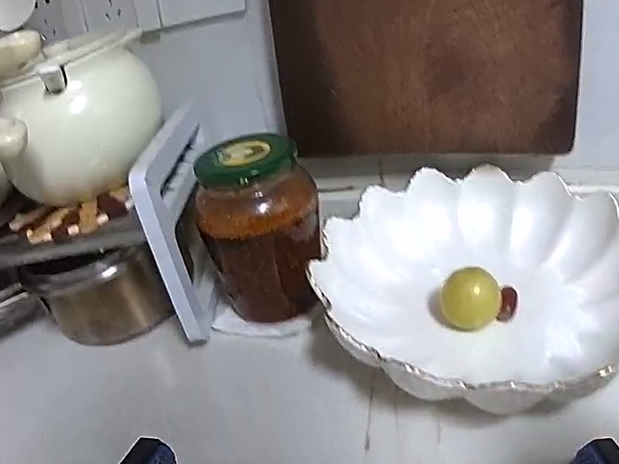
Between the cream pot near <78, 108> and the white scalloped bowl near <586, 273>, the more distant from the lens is the white scalloped bowl.
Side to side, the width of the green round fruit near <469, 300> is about 4.8 centimeters.
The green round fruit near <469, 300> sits 40.0 centimeters from the camera.
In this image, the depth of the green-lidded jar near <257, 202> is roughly 39.0 centimeters.
